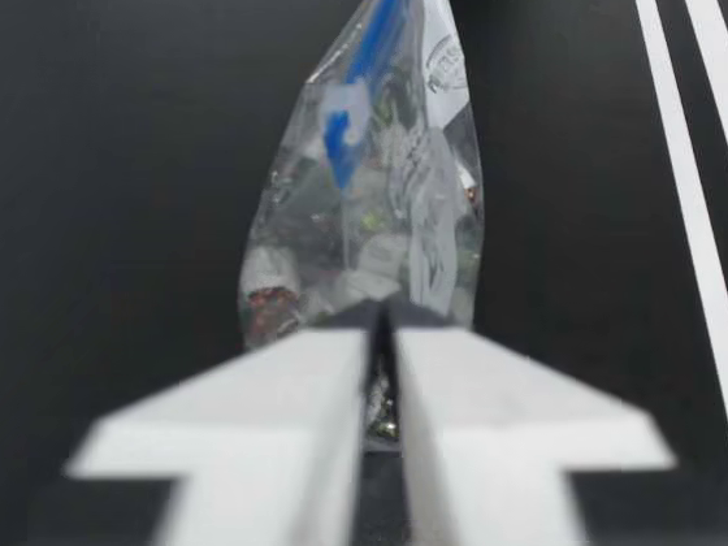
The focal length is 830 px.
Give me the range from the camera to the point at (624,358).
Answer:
30.0cm
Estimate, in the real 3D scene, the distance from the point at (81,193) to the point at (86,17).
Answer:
12.6cm
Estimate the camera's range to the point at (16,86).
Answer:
39.1cm
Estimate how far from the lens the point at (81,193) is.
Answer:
34.8cm
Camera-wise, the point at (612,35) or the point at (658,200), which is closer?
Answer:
the point at (658,200)
